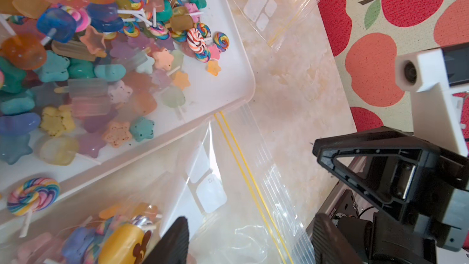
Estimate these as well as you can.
Input: What is the separation between the fingertips and the blue sweet at (53, 71), in cm? Roughly is fine. Reply in plain English.
Output: That's about 17 cm.
Input: How far from the tips of my gripper is the white tray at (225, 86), in cm? Roughly is fine. Reply in plain English.
Output: About 22 cm from the white tray.
